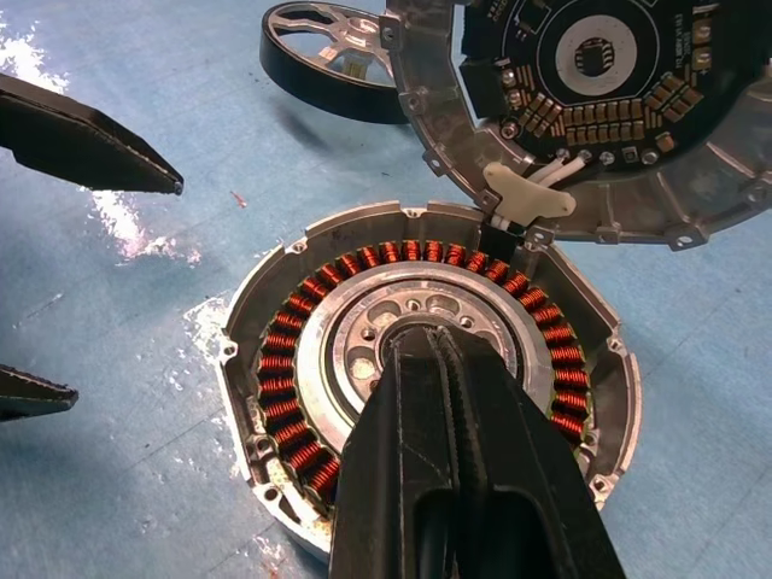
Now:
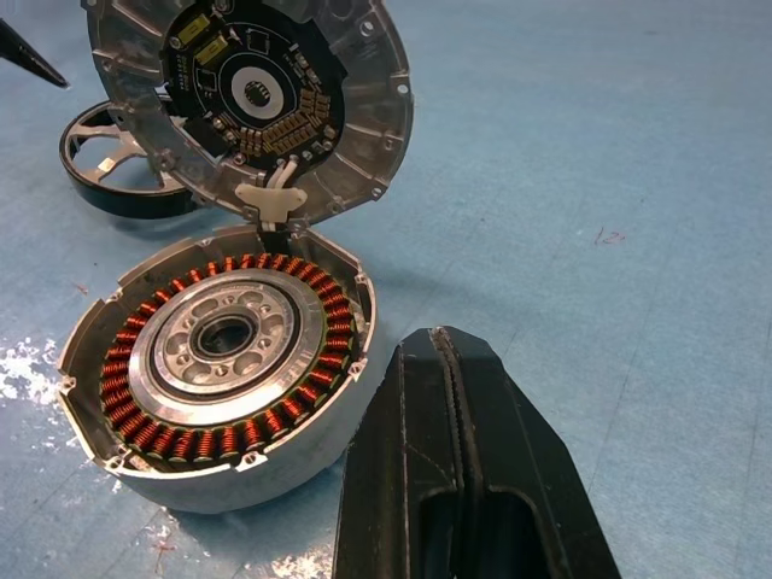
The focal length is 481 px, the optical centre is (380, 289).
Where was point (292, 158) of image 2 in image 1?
[582, 154]
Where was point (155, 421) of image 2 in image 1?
[316, 438]
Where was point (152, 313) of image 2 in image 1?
[335, 284]
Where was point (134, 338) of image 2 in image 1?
[309, 310]
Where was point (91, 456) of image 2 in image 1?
[245, 474]
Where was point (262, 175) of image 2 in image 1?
[528, 161]
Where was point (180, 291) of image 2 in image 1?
[372, 267]
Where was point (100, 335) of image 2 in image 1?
[268, 289]
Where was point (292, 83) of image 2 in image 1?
[658, 60]
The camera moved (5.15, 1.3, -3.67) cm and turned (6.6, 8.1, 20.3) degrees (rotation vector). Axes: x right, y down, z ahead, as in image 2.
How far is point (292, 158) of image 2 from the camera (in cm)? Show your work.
In image 1: (582, 154)
Lens distortion: small
With the camera's turn undone = (582, 154) rotated by (-6.6, -8.1, -20.3) degrees = (458, 170)
Shift in x = 458 - 292 = 166 px
Pixels from centre = 458 - 380 = 78 px
Depth = (focal length × move right - pixels from centre × move ahead) / shift = (481 × 5.15 - 78 × (-3.67)) / 166 = (2477.15 - (-286.26)) / 166 = 2763.41 / 166 = 16.6 cm
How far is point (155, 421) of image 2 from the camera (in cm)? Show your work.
In image 1: (316, 438)
Lens distortion: small
With the camera's turn undone = (316, 438) rotated by (-6.6, -8.1, -20.3) degrees = (312, 531)
Shift in x = 312 - 155 = 157 px
Pixels from centre = 312 - 380 = -68 px
Depth = (focal length × move right - pixels from centre × move ahead) / shift = (481 × 5.15 - (-68) × (-3.67)) / 157 = (2477.15 - 249.56) / 157 = 2227.59 / 157 = 14.2 cm
